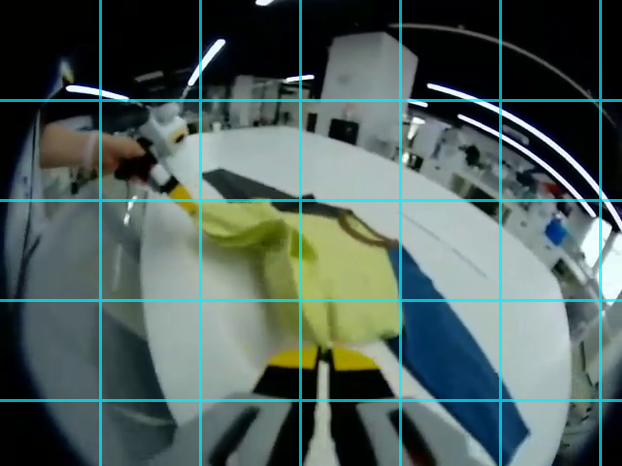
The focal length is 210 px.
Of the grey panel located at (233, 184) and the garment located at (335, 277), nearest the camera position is the garment.
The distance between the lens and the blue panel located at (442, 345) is 214 mm.
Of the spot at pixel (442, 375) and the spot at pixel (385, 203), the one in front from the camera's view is the spot at pixel (442, 375).
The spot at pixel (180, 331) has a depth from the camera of 178 mm.
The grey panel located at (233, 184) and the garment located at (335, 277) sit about 389 mm from each other.
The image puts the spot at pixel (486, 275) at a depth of 360 mm.
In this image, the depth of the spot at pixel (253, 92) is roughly 4067 mm.
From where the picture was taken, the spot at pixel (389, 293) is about 270 mm away.
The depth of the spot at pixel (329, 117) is 2616 mm.
